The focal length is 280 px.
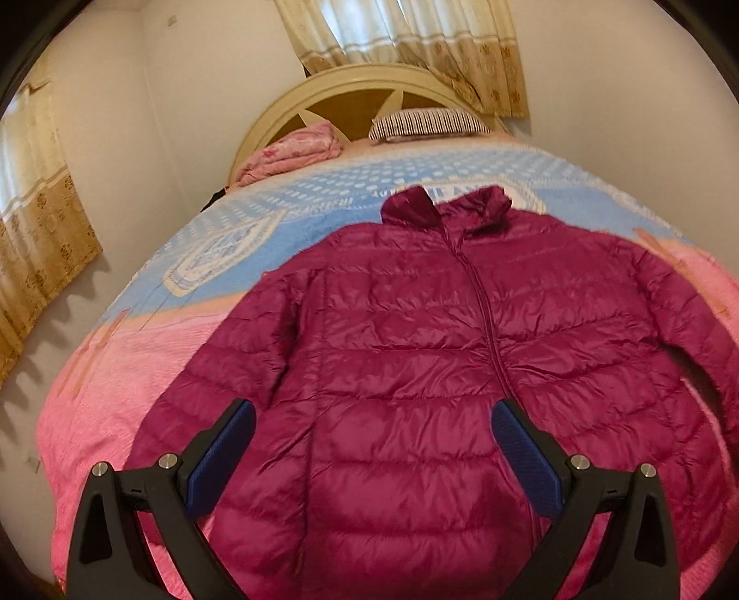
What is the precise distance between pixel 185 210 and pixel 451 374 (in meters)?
2.471

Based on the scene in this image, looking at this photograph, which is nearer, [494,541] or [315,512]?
[494,541]

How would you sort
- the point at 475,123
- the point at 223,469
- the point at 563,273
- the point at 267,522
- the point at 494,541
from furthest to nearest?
1. the point at 475,123
2. the point at 563,273
3. the point at 267,522
4. the point at 494,541
5. the point at 223,469

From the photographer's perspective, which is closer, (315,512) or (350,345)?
(315,512)

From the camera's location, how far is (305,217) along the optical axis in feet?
2.029

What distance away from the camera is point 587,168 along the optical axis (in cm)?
145.1

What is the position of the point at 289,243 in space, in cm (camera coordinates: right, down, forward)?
(-15.9, -14.2, 51.8)

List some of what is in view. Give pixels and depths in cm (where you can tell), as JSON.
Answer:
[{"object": "headboard", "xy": [370, 88], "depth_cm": 131.2}, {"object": "bed", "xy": [120, 397]}]

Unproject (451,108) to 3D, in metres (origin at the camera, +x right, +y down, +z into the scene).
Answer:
(0.435, -1.145, 1.203)

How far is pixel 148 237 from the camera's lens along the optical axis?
1.465 meters

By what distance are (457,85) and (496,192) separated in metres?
1.554

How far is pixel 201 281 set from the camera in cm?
50.0

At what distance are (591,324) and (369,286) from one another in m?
0.230

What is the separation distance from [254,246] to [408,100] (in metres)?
1.500

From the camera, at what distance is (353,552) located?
0.128 m

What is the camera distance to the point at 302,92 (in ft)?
4.341

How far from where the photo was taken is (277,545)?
0.132m

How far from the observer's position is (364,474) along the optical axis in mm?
164
